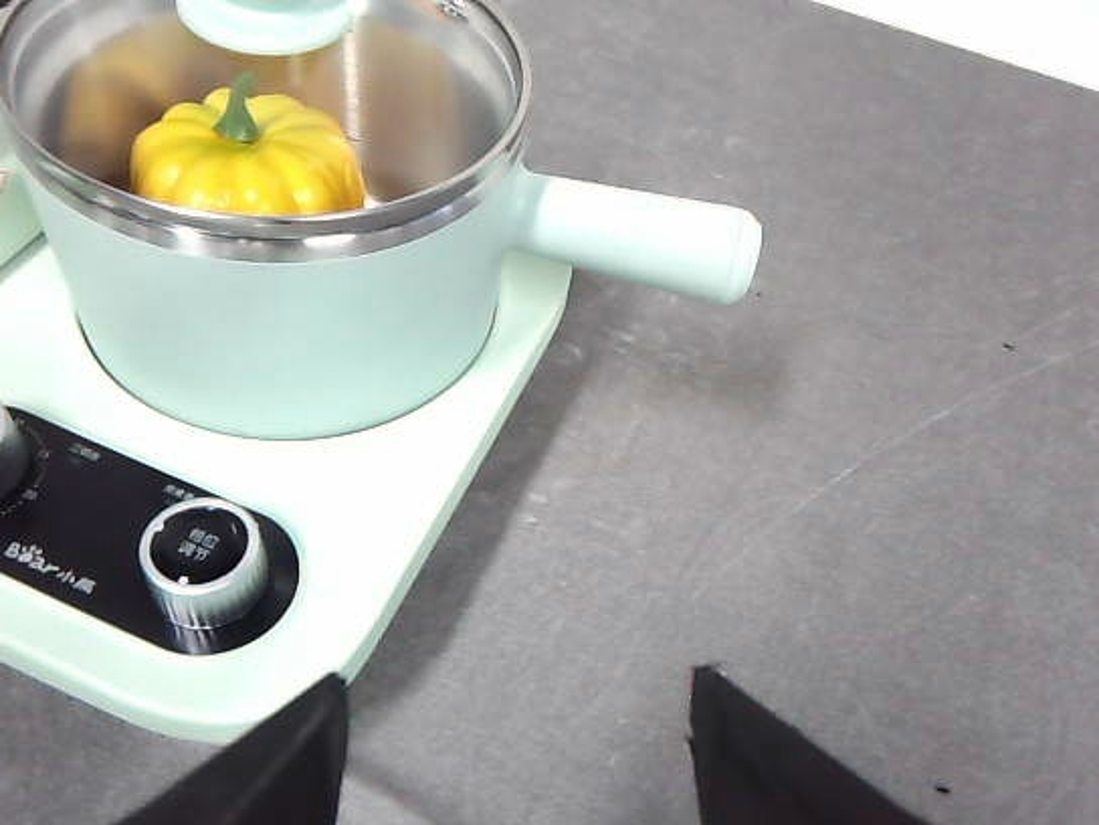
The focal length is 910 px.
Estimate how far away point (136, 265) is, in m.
0.253
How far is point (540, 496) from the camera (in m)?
0.377
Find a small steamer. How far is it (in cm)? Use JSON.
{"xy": [297, 324], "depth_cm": 26.6}
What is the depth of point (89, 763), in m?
0.293
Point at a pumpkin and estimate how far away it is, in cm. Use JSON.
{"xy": [249, 158], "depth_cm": 31.0}
